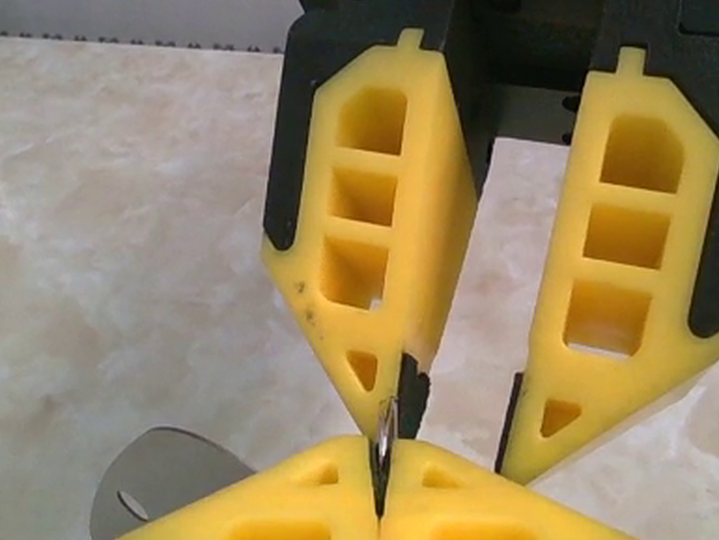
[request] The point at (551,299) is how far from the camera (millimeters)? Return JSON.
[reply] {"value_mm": 102}
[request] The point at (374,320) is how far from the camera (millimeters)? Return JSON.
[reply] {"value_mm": 111}
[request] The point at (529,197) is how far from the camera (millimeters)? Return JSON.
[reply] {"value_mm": 442}
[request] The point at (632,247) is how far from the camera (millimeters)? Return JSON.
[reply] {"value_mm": 105}
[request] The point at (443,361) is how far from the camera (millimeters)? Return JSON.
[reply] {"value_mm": 340}
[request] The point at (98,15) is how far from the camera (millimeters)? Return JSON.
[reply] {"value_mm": 701}
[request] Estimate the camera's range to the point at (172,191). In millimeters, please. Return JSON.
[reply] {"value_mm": 453}
